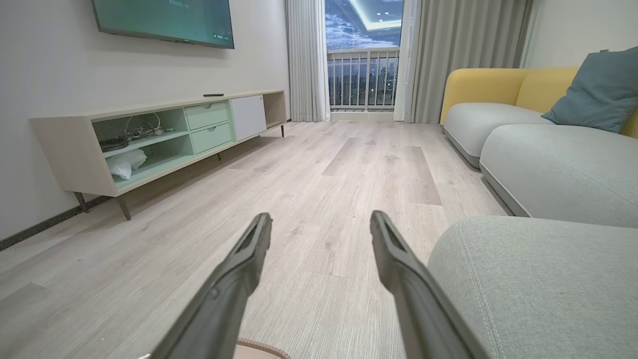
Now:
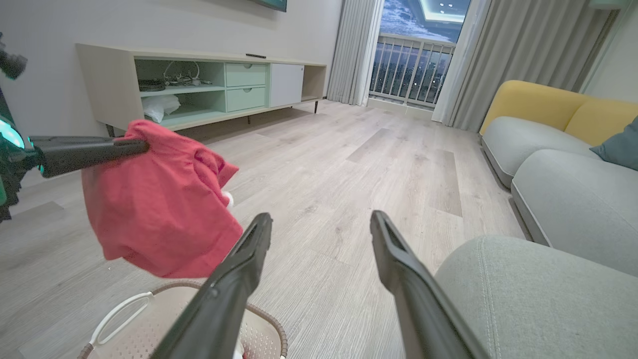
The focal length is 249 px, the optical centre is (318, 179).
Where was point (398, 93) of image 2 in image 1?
[357, 103]
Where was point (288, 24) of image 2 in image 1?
[239, 59]
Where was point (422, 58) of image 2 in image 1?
[372, 65]
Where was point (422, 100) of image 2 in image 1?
[381, 104]
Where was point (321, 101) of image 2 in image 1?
[286, 125]
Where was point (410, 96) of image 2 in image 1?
[369, 103]
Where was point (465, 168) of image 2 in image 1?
[435, 158]
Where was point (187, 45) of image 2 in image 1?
[142, 97]
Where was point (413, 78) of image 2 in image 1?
[368, 85]
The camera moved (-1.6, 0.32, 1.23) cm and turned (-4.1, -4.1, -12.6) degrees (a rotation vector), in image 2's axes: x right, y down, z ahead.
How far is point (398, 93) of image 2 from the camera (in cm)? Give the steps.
In image 1: (357, 103)
Lens distortion: small
Corrected for the turn = (357, 103) rotated by (4.1, 4.1, 12.6) degrees = (395, 95)
Parallax in x = 395 - 398 = -3 px, too small to triangulate
Estimated depth ~ 365.2 cm
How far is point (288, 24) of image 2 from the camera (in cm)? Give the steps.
In image 1: (239, 59)
Lens distortion: small
Corrected for the turn = (239, 59) rotated by (4.1, 4.1, 12.6) degrees = (286, 26)
Parallax in x = 286 - 288 = -2 px, too small to triangulate
Estimated depth ~ 240.4 cm
